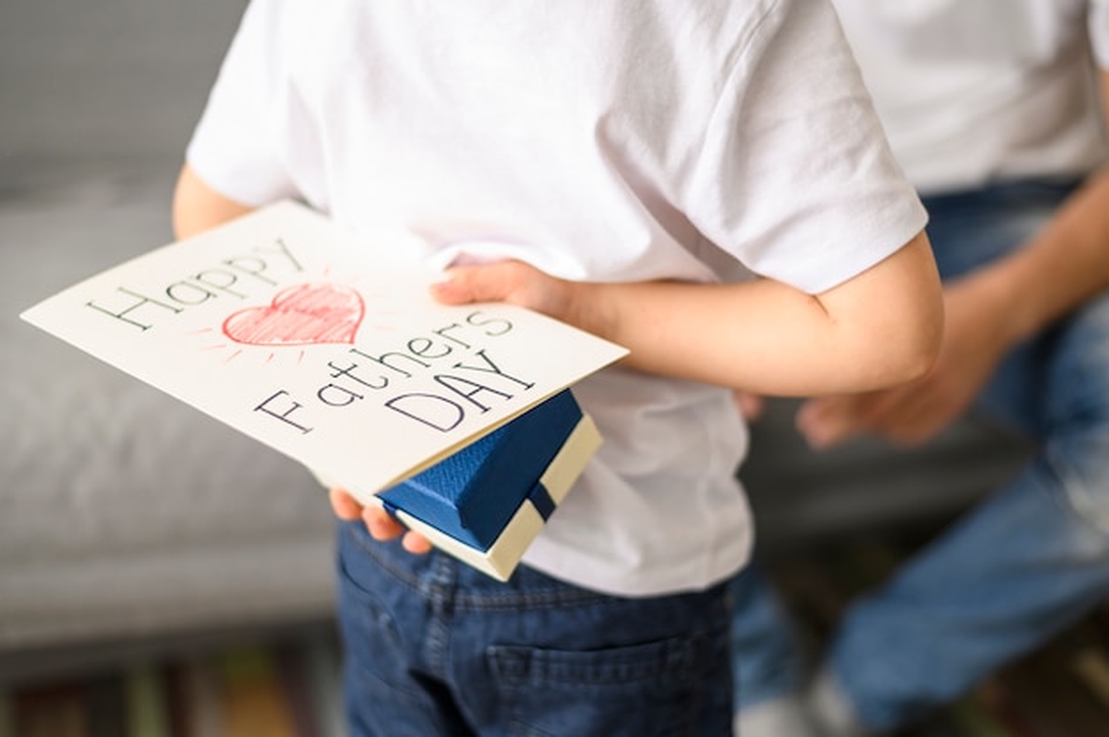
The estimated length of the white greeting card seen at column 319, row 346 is 23.5 cm.
